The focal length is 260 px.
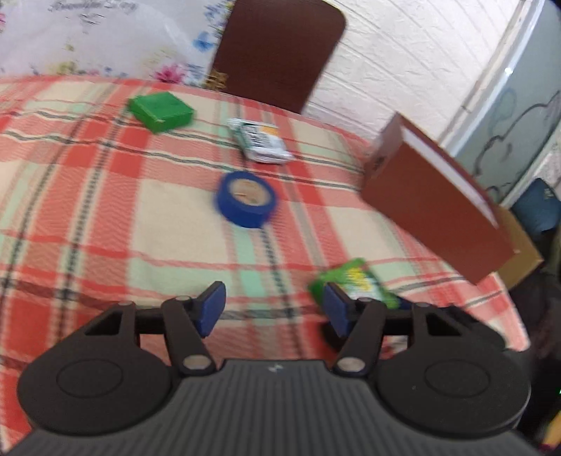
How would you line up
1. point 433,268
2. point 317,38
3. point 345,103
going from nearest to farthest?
point 433,268
point 317,38
point 345,103

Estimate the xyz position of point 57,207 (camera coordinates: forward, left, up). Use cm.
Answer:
(14.5, 16.0, 1.4)

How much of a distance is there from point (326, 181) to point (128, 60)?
373mm

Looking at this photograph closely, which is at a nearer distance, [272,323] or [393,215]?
[272,323]

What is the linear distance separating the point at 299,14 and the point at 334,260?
40.2cm

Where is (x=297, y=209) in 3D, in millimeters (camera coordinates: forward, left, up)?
(268, -25, 18)

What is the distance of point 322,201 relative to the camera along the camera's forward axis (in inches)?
11.71

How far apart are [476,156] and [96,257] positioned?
1083mm

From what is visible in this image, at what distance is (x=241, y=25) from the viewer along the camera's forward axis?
33.2 cm

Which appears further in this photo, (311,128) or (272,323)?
(311,128)

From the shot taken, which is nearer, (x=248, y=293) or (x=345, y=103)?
(x=248, y=293)

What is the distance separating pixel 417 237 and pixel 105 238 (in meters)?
0.375

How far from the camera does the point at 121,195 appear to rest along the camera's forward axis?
0.600 ft

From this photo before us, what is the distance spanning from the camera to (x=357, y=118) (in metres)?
0.554

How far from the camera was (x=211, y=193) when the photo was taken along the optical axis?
231mm

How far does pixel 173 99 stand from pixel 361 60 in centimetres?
39.3

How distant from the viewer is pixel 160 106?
25.7 cm

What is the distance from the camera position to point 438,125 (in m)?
0.618

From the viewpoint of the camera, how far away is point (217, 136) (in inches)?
11.84

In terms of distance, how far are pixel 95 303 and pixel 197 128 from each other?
0.238 metres

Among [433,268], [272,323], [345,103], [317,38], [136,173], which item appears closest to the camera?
[272,323]

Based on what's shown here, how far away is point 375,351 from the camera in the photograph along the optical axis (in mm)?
64

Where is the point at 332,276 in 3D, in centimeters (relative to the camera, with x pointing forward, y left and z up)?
(20.1, -4.7, -3.9)
